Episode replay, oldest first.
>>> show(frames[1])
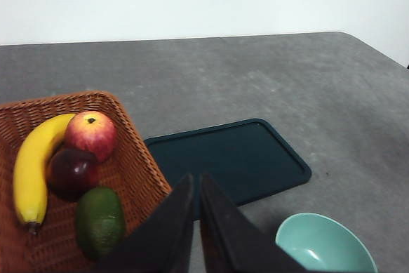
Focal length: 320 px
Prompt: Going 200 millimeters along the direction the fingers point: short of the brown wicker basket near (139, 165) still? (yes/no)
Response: yes

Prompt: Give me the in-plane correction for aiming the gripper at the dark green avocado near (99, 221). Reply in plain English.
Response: Adjust 106 millimeters to the left and 168 millimeters down.

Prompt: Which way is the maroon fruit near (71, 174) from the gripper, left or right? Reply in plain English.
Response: From what I can see, left.

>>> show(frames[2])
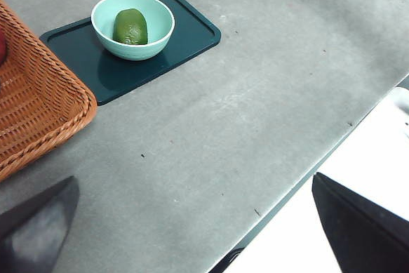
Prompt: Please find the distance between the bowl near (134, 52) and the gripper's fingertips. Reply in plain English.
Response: 372 millimeters in a straight line.

